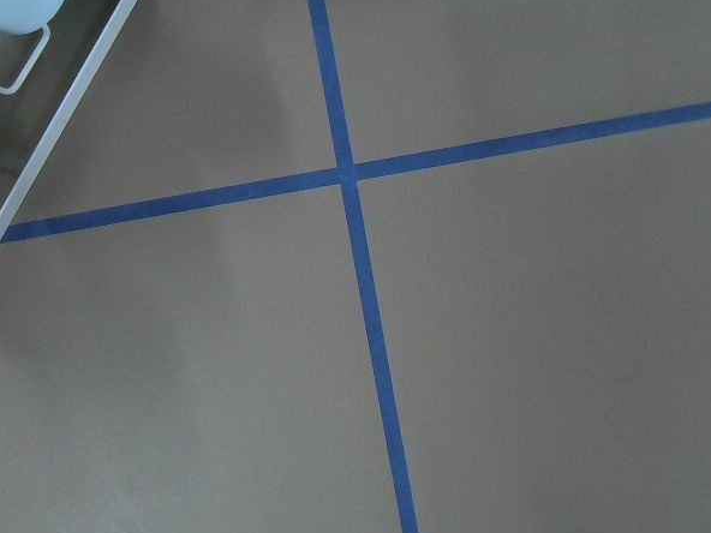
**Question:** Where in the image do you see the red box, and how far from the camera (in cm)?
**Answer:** I can't see the red box here.

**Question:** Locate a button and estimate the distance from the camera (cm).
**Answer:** I don't see a button.

**Question:** If I drew a straight line from point (x=405, y=282) to the tape cross at pixel (x=345, y=172), how long would it be? A rough figure will do. Use a full sentence.
**Answer:** The estimated distance from the tape cross at pixel (x=345, y=172) to point (x=405, y=282) is 8 centimetres.

**Question:** Next, the distance between point (x=572, y=190) and point (x=686, y=77). A rough figure will do. Use a full sentence.
**Answer:** In the real scene, point (x=572, y=190) and point (x=686, y=77) are separated by 10 centimetres, point to point.

